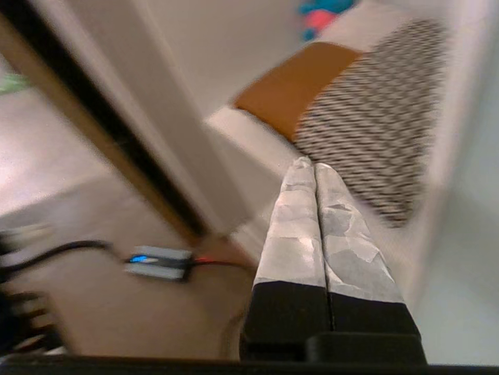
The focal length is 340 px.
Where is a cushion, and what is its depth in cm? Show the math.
Position in the image: (278, 97)
Edge pixels: (262, 121), (324, 43)
Span in the image = sqrt((324 - 262)^2 + (121 - 43)^2) = 100 px
Actual span ≈ 20.8 cm
Distance = focal length * actual span / span in the image = 340 * 20.8 / 100 = 70.7 cm
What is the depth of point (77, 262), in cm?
129.0
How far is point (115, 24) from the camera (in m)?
0.64
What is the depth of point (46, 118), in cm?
200.2
